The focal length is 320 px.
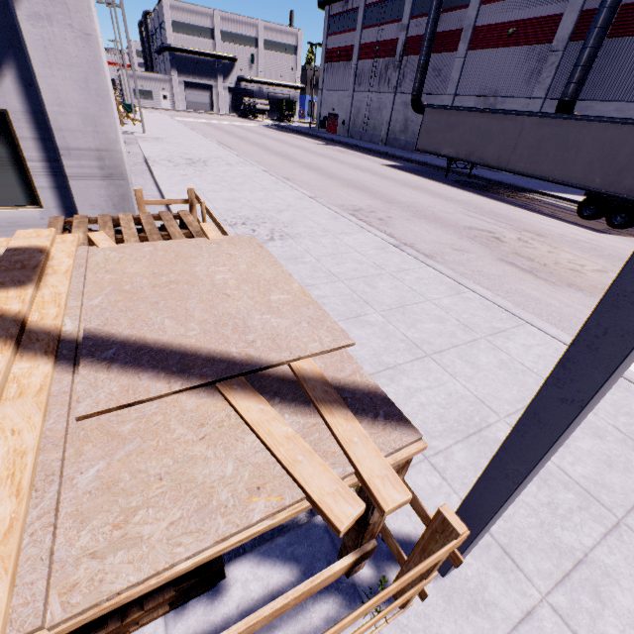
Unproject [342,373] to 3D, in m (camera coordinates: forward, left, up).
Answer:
(1.88, -0.15, -0.34)

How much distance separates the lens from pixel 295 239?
324 inches

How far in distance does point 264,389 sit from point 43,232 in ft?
9.13

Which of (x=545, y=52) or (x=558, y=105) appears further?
(x=545, y=52)

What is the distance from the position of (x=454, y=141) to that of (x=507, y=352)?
66.0ft

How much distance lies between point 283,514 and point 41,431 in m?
1.11

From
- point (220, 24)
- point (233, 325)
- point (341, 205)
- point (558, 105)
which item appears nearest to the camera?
point (233, 325)

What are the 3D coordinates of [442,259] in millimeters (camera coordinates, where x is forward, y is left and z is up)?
(8820, -3487, 1612)

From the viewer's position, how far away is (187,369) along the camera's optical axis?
5.59 ft

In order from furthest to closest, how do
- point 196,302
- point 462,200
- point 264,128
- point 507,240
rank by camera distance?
1. point 264,128
2. point 462,200
3. point 507,240
4. point 196,302

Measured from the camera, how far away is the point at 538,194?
62.8 ft

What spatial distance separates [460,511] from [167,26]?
246 ft

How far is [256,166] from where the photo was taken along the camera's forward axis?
1647cm

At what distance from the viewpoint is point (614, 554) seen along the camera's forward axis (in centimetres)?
270

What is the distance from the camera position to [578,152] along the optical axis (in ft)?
48.0

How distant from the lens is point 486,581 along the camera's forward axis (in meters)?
2.45

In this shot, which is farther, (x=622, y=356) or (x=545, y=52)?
(x=545, y=52)

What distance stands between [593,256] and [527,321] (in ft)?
23.8

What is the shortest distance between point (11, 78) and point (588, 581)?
8957mm

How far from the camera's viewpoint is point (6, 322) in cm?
182

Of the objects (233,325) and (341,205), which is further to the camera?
(341,205)

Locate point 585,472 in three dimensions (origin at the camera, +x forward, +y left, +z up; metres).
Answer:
(3.33, -2.83, -1.63)

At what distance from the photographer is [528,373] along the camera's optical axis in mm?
4590
